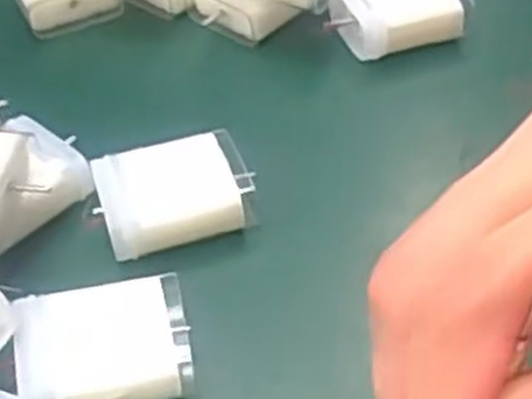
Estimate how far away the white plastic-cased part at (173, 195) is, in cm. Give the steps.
Opposite edges: (103, 216), (253, 173)
Physical span ≈ 5.6 cm
Apparent span = √((253 − 103)² + (216 − 173)²) = 156 px
Focal length ≈ 900 px
Distance = focal length × physical span ÷ apparent span = 900 × 5.6 ÷ 156 = 32.3 cm
